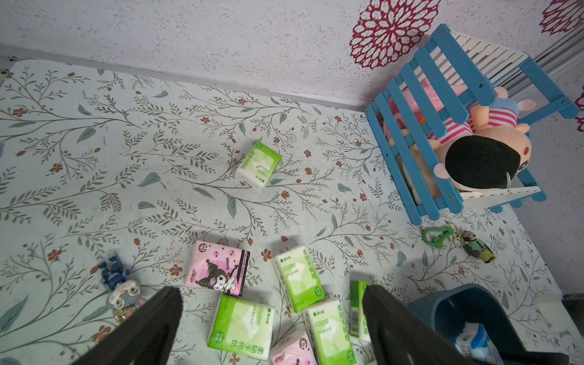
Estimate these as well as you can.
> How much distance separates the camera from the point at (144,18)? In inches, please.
14.0 inches
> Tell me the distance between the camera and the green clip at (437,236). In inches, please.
17.6 inches
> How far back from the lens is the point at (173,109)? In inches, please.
15.3 inches
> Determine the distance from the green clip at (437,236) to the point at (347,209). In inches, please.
8.8 inches
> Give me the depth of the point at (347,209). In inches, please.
16.1 inches
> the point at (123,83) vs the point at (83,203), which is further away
The point at (123,83)
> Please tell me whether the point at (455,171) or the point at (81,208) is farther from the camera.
The point at (455,171)
